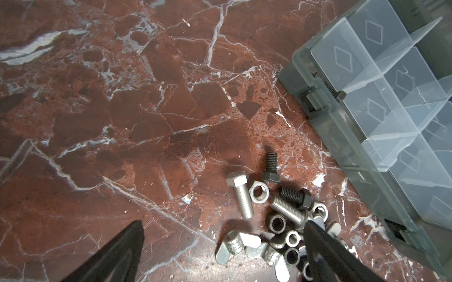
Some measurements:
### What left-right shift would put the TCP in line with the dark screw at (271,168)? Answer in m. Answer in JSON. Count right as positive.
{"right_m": 0.06}

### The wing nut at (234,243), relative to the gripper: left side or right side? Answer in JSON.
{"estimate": "right"}

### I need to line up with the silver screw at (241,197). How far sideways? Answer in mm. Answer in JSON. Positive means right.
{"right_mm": 21}

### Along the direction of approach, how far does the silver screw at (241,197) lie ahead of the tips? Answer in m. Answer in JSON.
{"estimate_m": 0.07}

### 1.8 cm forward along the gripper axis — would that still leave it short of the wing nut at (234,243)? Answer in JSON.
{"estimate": true}

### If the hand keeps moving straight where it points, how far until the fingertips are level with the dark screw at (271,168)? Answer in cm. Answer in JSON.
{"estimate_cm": 9}

